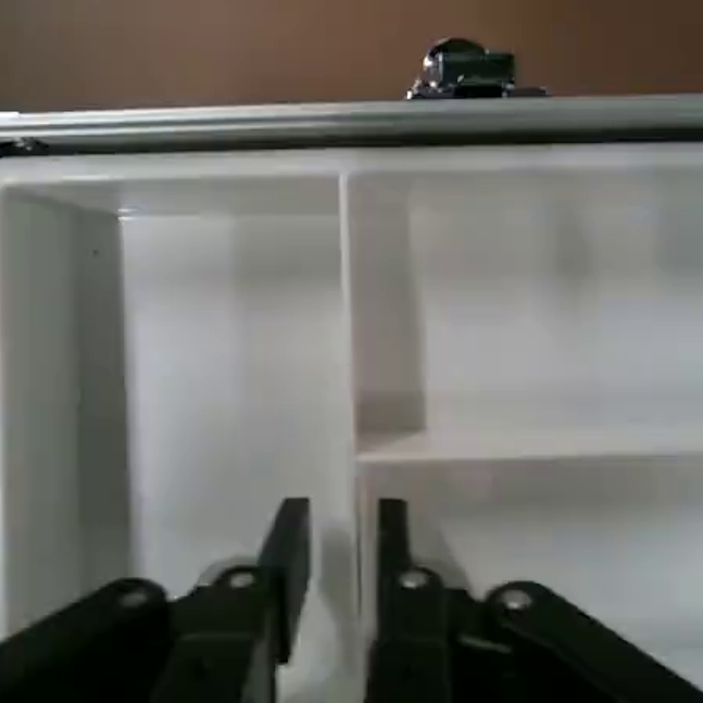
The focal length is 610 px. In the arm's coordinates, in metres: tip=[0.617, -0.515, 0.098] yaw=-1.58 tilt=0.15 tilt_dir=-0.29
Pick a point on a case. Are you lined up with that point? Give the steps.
Case: pixel (570, 324)
Going straight down, the gripper lands at: (347, 515)
Gap right in the image ≈ 0.066 m
Gap up in the image ≈ 0.054 m
Image right, in the arm's axes = (cos(yaw), sin(yaw)) = (cos(-1.58), sin(-1.58)) = (-0.009, -1.000)
Image up, in the arm's axes = (-sin(yaw), cos(yaw)) = (1.000, -0.009)
Move = gap right * image right + gap up * image up = 0.066 * (-0.009, -1.000) + 0.054 * (1.000, -0.009) = (0.053, -0.066) m
New position = tip + move = (0.617, -0.515) + (0.053, -0.066) = (0.670, -0.581) m
Length of the move = sqrt(0.053^2 + (-0.066)^2) = 0.085 m
Lined up (within 0.02 m)? 0.085 >= 0.02, so no
